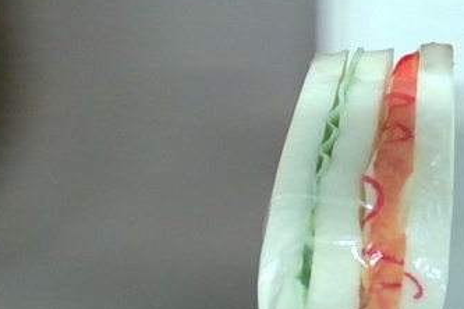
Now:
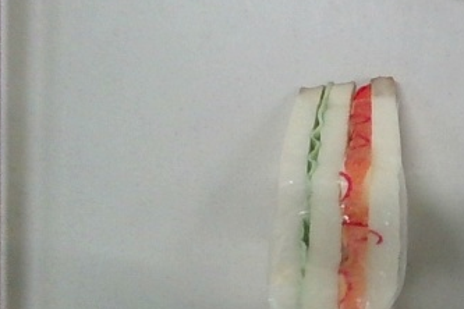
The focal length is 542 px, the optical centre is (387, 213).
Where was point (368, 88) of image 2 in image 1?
moved
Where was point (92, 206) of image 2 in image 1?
hidden
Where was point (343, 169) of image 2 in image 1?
moved
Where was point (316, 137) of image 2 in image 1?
moved
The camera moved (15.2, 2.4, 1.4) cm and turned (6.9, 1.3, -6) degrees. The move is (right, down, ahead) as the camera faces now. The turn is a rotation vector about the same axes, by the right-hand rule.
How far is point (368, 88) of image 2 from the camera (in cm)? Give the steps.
In image 1: it moved, so can't triangulate
Depth by eye ≈ 24.6 cm
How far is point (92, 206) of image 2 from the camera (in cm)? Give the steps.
In image 1: hidden, so can't triangulate
Depth by eye ≈ 27.7 cm
